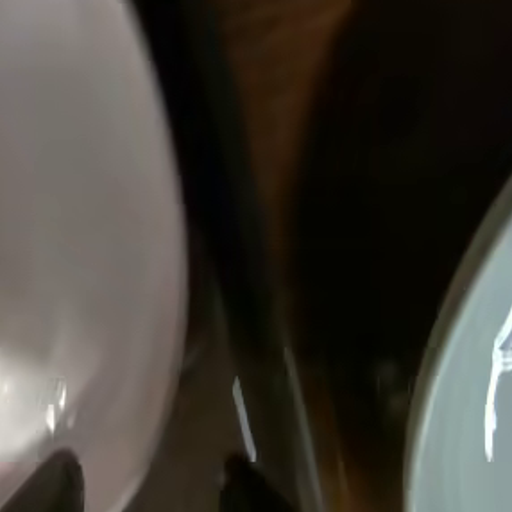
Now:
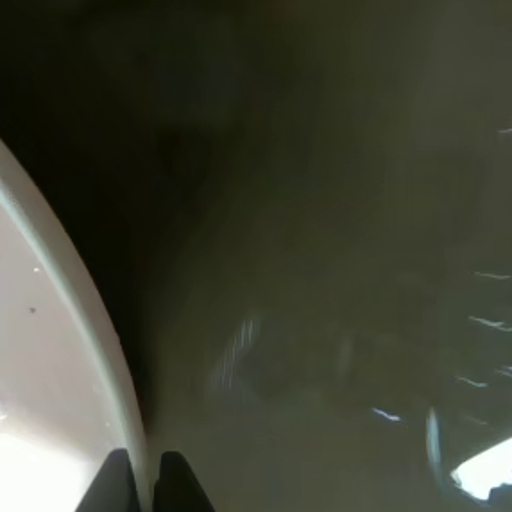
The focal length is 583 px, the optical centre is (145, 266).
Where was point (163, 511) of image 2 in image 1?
on the gripper
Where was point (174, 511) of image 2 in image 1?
on the gripper
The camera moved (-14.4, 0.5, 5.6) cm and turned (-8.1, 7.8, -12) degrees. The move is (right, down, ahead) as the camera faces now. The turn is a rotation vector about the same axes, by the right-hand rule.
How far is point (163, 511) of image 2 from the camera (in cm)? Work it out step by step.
Same point in image 1: it moves with the camera, so can't triangulate
Depth: about 7.2 cm
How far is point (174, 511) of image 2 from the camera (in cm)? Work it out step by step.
Same point in image 1: it moves with the camera, so can't triangulate
Depth: about 7.1 cm
